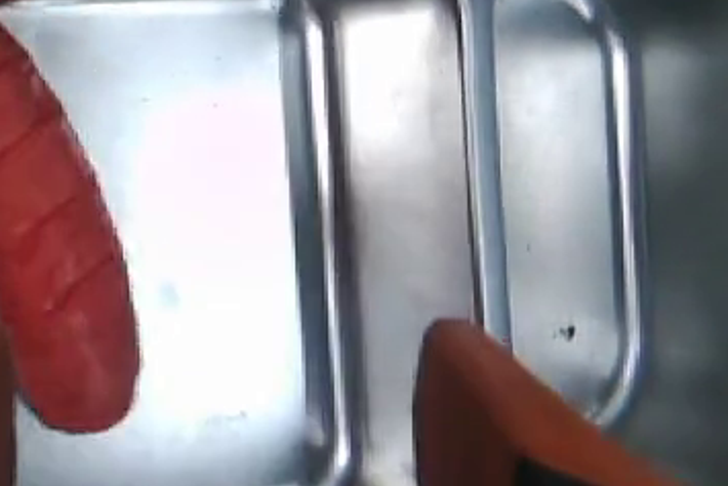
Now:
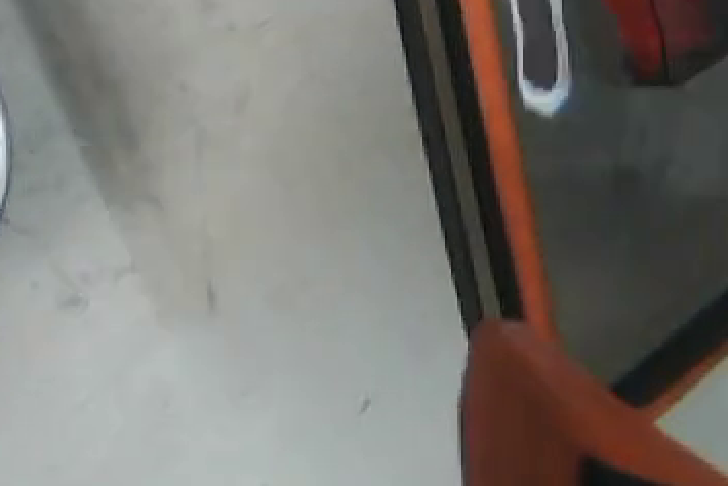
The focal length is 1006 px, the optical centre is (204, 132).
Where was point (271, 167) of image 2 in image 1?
out of view
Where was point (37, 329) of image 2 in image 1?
out of view
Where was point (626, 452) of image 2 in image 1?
on the gripper
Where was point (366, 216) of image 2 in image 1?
out of view
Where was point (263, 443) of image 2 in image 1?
out of view
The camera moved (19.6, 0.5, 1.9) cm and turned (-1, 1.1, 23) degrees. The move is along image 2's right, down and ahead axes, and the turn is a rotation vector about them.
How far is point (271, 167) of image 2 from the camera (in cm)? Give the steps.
Same point in image 1: out of view, so can't triangulate
Depth: about 29.6 cm
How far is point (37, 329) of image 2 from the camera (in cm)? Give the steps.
Same point in image 1: out of view, so can't triangulate
Depth: about 26.8 cm
